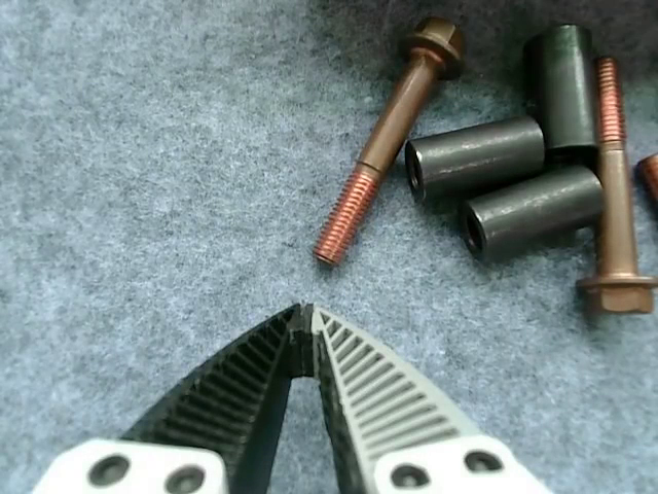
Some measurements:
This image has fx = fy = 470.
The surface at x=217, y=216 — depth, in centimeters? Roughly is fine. 13 centimeters.
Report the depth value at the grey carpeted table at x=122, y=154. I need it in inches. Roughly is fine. 5 inches.
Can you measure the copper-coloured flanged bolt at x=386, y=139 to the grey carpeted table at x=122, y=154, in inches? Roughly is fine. 3 inches.
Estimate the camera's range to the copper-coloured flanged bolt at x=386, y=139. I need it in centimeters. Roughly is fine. 12 centimeters.
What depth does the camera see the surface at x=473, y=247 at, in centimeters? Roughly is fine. 13 centimeters.
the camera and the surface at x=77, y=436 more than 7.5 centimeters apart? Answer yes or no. Yes.
